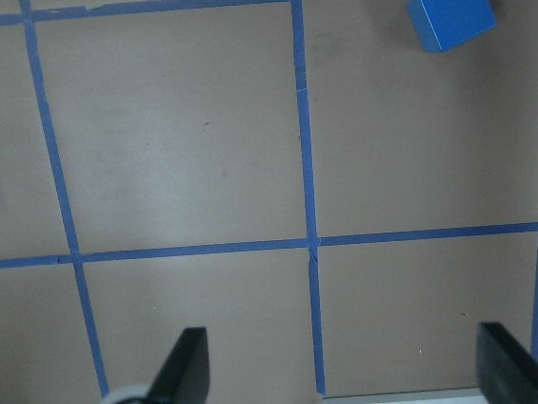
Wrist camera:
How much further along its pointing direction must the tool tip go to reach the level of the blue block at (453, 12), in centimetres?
The blue block at (453, 12): 21.2 cm.
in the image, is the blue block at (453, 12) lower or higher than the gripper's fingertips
The blue block at (453, 12) is higher in the image.
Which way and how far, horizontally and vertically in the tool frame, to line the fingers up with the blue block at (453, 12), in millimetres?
Shift 104 mm to the right and 165 mm up.
